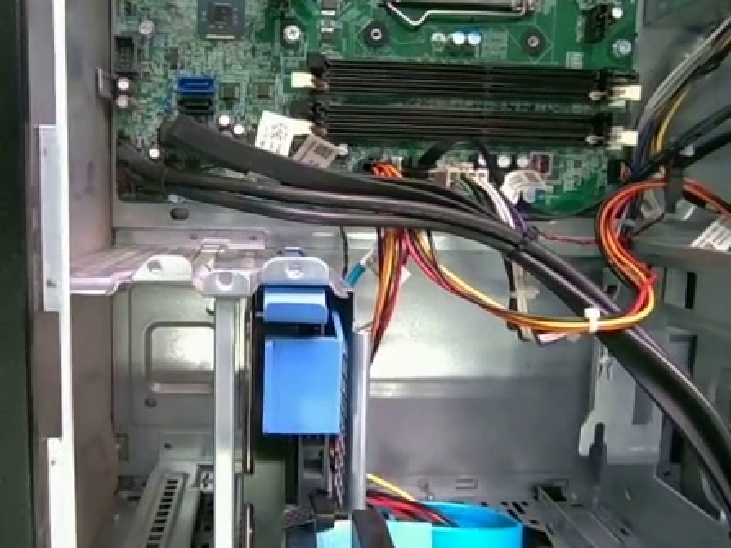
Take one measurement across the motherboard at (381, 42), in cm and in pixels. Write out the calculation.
Physical size ≈ 24.5 cm
Endpoints: (115, 42), (633, 42)
Size in pixels = 633 - 115 = 518 px
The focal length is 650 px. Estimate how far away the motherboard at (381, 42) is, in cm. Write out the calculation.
Depth = focal length · physical size / size in pixels = 650 · 24.5 / 518 = 30.7 cm
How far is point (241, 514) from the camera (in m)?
0.181
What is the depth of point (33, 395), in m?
0.156
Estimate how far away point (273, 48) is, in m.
0.299
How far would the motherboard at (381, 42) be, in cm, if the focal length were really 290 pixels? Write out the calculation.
Depth = focal length · physical size / size in pixels = 290 · 24.5 / 518 = 13.7 cm
